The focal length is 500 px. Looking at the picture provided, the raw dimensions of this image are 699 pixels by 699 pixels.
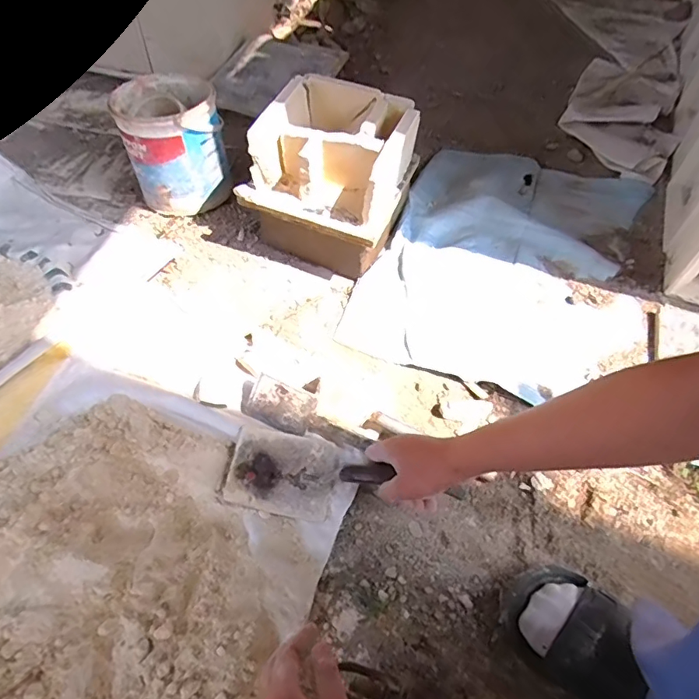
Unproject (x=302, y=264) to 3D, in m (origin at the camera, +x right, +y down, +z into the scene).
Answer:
(-0.084, -0.152, 0.884)

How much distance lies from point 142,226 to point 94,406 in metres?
0.380

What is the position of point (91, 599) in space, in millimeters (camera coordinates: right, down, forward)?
(-289, 280, 554)

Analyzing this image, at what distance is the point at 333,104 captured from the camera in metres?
0.833

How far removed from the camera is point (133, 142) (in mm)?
846

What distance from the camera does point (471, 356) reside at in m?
0.777

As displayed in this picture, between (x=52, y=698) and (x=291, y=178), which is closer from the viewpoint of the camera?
(x=52, y=698)

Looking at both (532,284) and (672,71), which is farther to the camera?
(672,71)

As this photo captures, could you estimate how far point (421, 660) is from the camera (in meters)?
0.550

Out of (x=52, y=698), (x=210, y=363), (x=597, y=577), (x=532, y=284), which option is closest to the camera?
(x=52, y=698)

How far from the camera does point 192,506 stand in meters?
0.638

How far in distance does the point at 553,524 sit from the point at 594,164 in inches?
30.48

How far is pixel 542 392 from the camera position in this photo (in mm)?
743

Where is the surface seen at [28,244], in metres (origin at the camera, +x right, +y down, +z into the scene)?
(-0.568, -0.187, 0.877)

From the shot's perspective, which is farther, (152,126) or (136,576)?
(152,126)

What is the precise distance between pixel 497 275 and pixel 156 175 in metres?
0.633

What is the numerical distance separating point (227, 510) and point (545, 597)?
38.8 centimetres

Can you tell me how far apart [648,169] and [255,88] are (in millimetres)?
850

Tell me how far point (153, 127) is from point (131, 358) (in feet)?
1.258

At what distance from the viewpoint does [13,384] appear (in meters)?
0.689

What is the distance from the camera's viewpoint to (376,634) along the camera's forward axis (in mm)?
561

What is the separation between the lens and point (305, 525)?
62.8cm

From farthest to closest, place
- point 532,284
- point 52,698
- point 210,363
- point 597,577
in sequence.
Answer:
1. point 532,284
2. point 210,363
3. point 597,577
4. point 52,698
